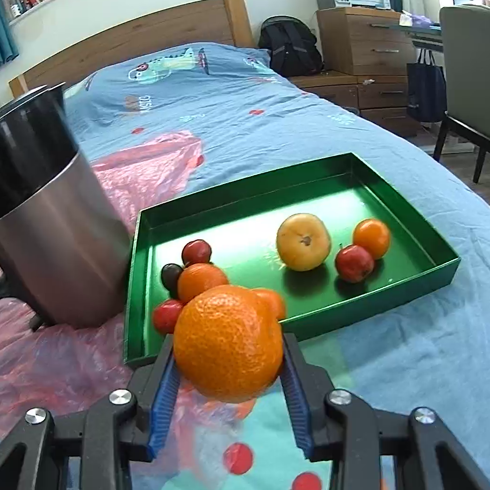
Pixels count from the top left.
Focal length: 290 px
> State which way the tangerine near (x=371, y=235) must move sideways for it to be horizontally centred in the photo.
left
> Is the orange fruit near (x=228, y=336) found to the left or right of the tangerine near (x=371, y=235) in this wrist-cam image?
left
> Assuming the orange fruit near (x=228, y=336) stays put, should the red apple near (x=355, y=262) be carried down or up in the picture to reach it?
down
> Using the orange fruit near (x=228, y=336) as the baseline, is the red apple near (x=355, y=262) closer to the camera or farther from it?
farther
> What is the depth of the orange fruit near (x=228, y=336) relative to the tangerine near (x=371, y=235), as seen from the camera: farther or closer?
closer
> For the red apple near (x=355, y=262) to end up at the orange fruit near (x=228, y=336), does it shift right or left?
left
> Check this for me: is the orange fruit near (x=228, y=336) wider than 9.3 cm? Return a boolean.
False
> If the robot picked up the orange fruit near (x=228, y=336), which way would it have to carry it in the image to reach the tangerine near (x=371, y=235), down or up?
up
